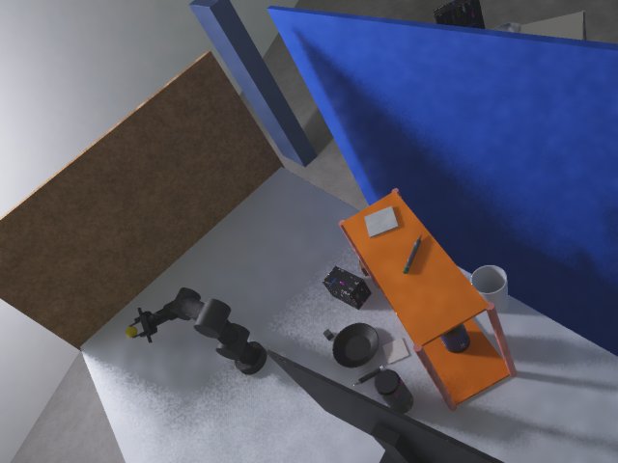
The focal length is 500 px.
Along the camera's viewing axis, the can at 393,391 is 1.19 meters out.
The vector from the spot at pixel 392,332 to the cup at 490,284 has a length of 0.30 meters.
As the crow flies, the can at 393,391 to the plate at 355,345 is 0.28 meters.
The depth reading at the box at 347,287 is 1.50 meters.
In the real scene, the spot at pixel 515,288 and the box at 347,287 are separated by 0.90 meters, point to point.
